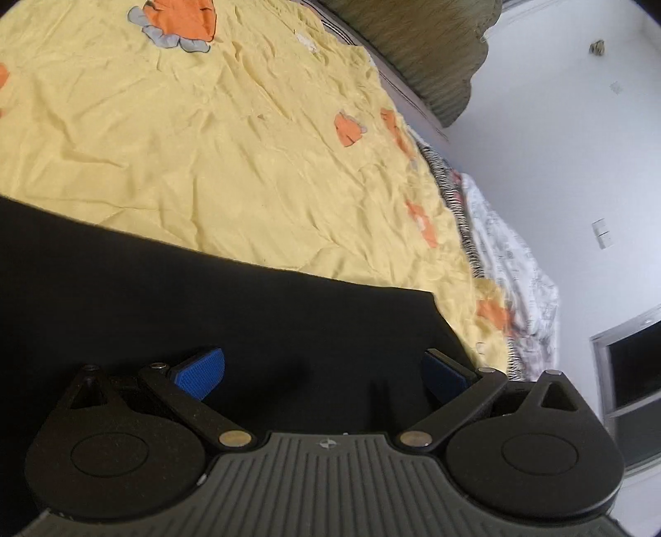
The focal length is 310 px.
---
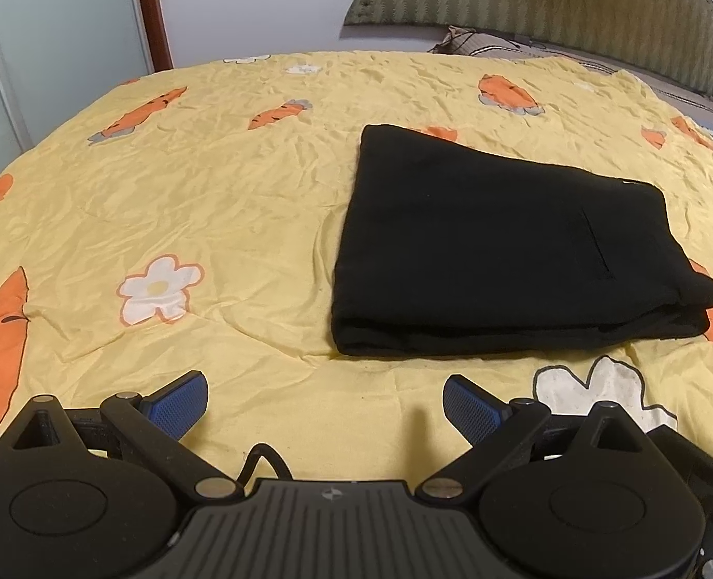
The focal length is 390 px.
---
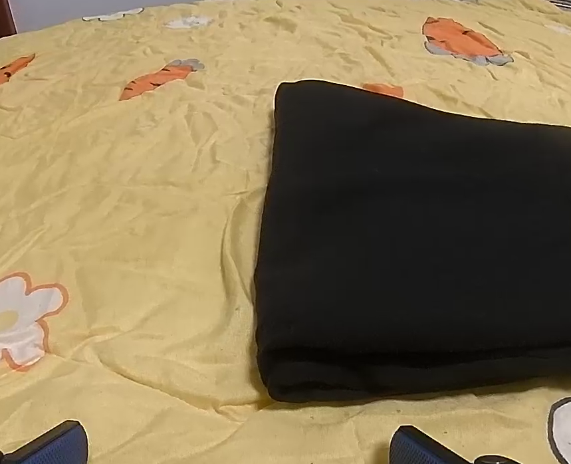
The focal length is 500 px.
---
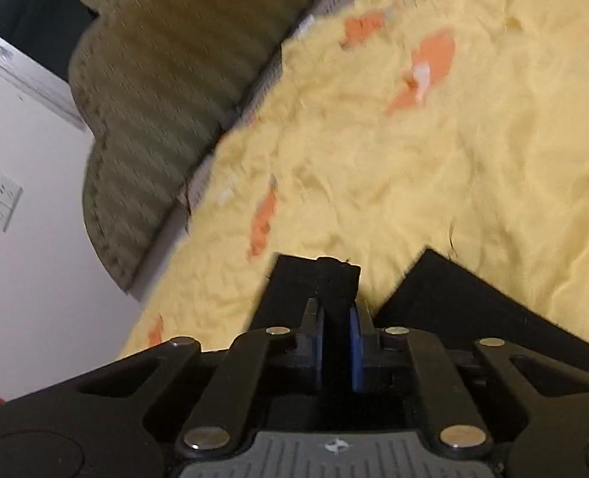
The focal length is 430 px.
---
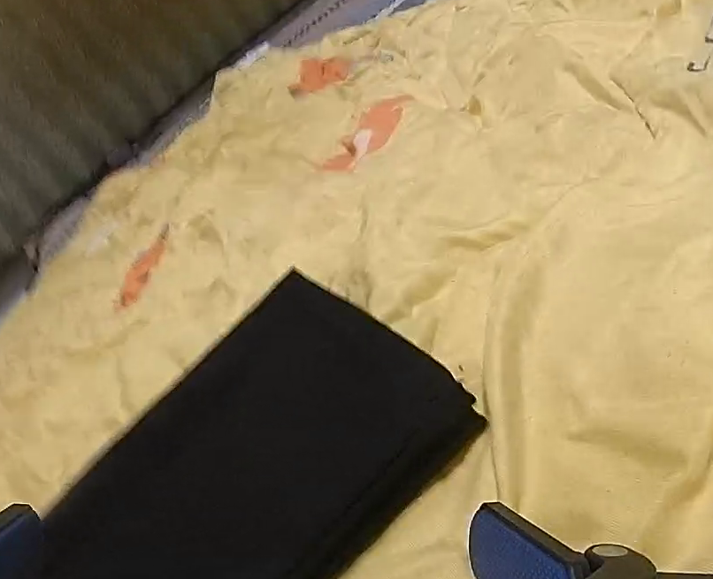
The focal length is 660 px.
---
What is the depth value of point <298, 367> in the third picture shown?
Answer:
about 16.5 centimetres
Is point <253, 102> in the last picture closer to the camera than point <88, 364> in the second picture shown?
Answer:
no
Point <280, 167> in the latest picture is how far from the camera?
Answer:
about 50.9 centimetres
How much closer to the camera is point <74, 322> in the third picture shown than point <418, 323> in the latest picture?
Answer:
3.1 centimetres
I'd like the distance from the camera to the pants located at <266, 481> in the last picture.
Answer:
about 21.8 centimetres
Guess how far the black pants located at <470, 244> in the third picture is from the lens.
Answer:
about 21.0 centimetres
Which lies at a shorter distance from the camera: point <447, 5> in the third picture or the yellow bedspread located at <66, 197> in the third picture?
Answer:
the yellow bedspread located at <66, 197> in the third picture
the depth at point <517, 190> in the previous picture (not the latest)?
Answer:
about 16.1 centimetres
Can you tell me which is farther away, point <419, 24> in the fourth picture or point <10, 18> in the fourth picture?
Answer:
point <10, 18> in the fourth picture
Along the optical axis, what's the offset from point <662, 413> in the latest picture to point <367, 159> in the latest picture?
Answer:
about 24.4 centimetres
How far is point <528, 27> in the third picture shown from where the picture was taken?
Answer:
about 64.7 centimetres
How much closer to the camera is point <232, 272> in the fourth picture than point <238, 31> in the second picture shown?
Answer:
75.3 centimetres
